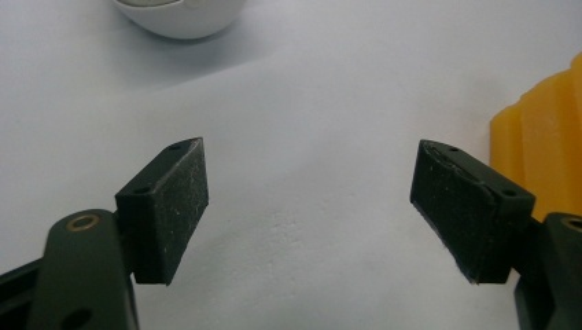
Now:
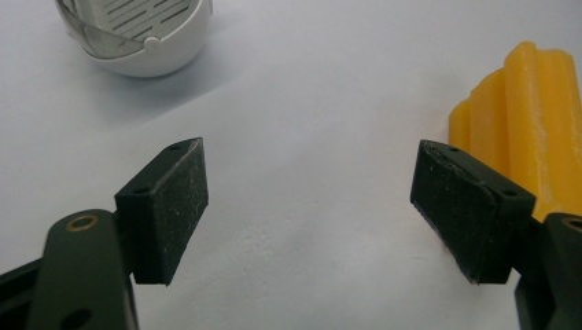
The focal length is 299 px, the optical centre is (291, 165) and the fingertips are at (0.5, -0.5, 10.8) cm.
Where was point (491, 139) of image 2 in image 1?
[553, 143]
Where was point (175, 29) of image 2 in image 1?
out of view
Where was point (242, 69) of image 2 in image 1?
[275, 47]
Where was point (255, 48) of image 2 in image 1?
[291, 28]
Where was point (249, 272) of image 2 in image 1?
[275, 265]
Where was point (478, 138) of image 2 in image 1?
[534, 142]
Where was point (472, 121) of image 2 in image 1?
[525, 126]
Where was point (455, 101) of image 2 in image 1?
[497, 107]
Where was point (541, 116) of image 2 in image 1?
out of view
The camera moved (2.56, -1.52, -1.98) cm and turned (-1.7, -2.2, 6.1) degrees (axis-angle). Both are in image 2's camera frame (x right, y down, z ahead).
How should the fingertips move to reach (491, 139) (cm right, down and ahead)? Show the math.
In image 1: (553, 143)
Lens distortion: small
Without the rotation = (553, 143) rotated by (1.7, 2.2, -6.1) degrees = (571, 104)
Parallax in x = 571 - 491 = 80 px
Pixels from centre = 571 - 291 = 280 px
Depth = (focal length * move right - pixels from centre * move ahead) / parallax = (299 * 2.56 - 280 * (-1.98)) / 80 = (765.44 - (-554.4)) / 80 = 1319.84 / 80 = 16.5 cm
Right of the camera ~ 11.2 cm
Down from the camera ~ -1.4 cm
Offset = (right, down, depth) - fingertips = (11.2, -1.4, 16.5) - (0.5, -0.5, 10.8) = (10.7, -0.9, 5.7) cm
Would the fingertips close on that exact spot? no
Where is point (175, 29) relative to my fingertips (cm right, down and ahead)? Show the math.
In image 1: out of view, so can't triangulate
Estimated depth ~ 17.3 cm
Right of the camera = (x - centre x) * depth / focal length = (175 - 291) * 17.3 / 299 = -6.7 cm
Down from the camera = (y - centre y) * depth / focal length = (29 - 165) * 17.3 / 299 = -7.9 cm
Offset = (right, down, depth) - fingertips = (-6.7, -7.9, 17.3) - (0.5, -0.5, 10.8) = (-7.2, -7.4, 6.5) cm
Would the fingertips close on that exact spot? no
